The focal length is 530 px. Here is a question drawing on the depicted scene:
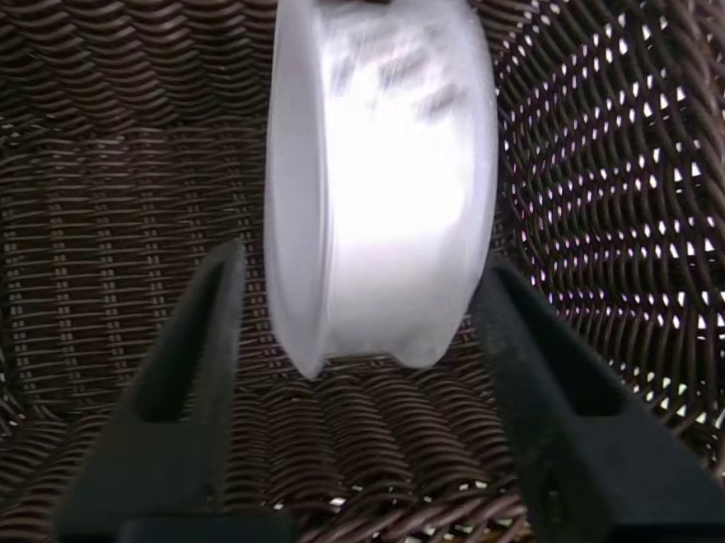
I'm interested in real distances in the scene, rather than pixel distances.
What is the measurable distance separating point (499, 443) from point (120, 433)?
5.56 inches

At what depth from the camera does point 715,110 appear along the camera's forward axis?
6.59 inches

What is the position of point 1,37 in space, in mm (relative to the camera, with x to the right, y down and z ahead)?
(-126, -82, 173)

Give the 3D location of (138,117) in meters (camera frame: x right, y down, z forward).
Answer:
(-0.102, -0.070, 0.232)

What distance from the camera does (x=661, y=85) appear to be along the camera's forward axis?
0.588ft

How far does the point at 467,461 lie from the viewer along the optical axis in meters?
0.178

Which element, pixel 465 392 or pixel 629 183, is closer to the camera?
pixel 629 183

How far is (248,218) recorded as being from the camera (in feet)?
0.792

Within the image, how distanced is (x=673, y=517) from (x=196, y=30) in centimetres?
20.0

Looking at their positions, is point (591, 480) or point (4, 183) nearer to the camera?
point (591, 480)

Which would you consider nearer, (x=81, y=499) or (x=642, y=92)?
(x=81, y=499)

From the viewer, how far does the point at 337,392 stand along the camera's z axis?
0.227 m

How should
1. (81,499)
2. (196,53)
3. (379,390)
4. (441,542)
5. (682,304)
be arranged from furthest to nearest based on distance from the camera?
(379,390) > (196,53) > (682,304) > (441,542) > (81,499)

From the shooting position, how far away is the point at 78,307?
0.226 metres

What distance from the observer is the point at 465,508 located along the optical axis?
0.159 meters

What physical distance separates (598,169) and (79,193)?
21.9 cm

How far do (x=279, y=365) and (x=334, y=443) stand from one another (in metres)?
0.055

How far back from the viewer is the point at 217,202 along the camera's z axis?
241 mm

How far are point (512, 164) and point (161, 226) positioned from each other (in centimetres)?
16.6

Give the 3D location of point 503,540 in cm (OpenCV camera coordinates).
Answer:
(4.0, 7.8, 15.6)

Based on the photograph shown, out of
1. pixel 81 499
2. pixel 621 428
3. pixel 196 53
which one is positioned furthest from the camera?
pixel 196 53

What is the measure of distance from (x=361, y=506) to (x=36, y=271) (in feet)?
0.574

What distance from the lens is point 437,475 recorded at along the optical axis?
172mm
